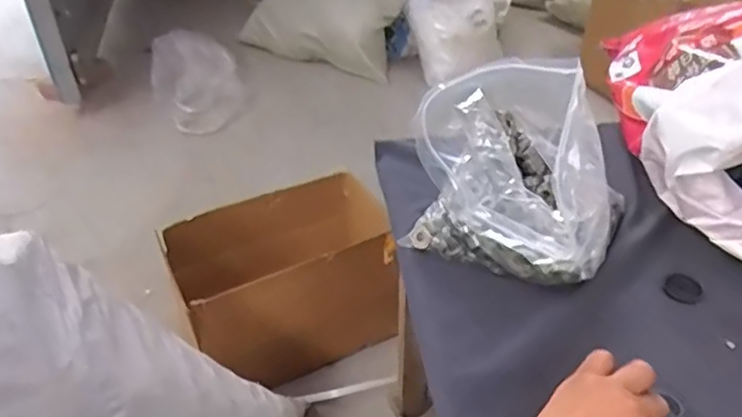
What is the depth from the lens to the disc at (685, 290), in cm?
57.4
